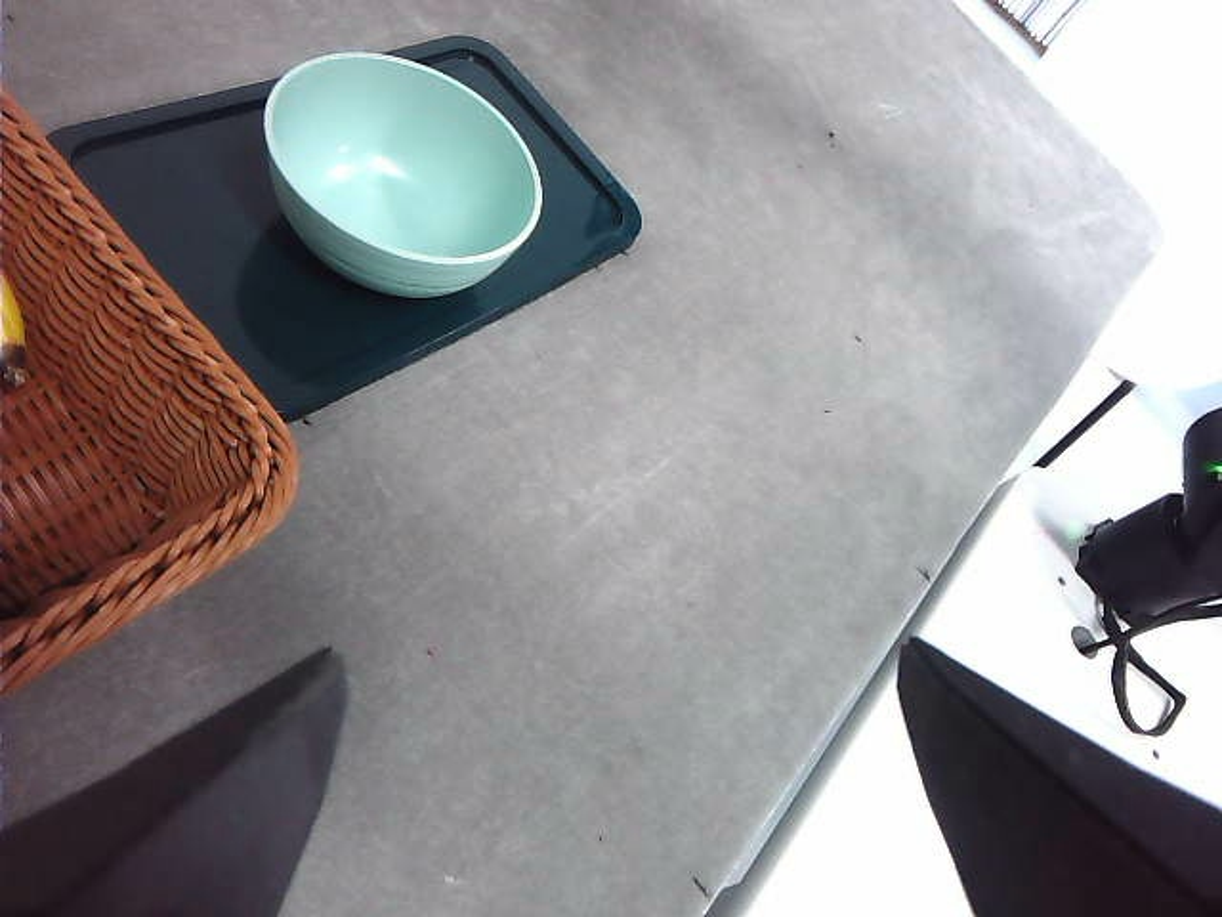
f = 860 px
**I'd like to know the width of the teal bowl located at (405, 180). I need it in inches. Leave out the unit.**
4.8

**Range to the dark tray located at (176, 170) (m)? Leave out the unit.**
0.393

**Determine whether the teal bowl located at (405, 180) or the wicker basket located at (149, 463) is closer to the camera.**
wicker basket

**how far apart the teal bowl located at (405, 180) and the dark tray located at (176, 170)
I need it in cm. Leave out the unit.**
10.3

